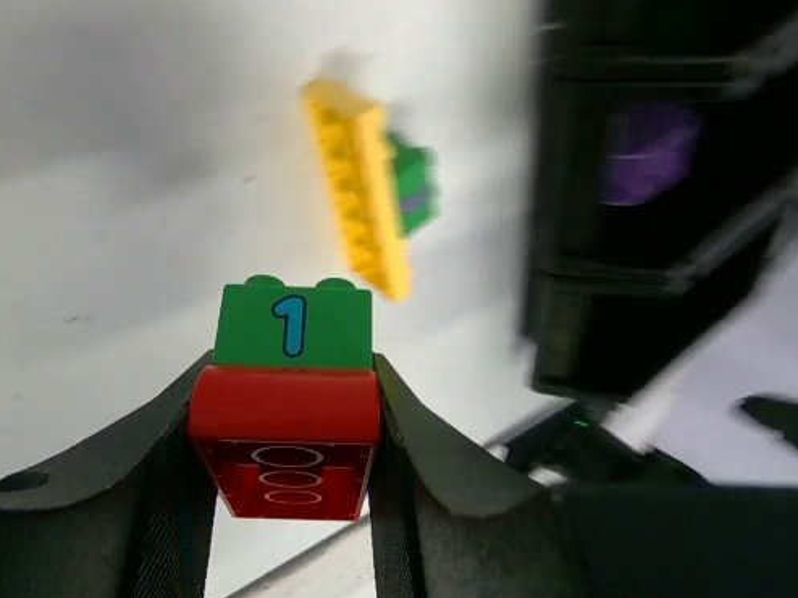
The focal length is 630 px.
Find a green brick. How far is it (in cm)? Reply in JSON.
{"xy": [273, 325], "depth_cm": 12.3}
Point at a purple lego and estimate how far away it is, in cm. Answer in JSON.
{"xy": [656, 134], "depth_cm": 32.1}
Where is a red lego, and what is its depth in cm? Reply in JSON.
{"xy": [286, 438], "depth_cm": 10.8}
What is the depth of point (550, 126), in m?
0.313
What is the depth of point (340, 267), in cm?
28.6
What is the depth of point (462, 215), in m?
0.323
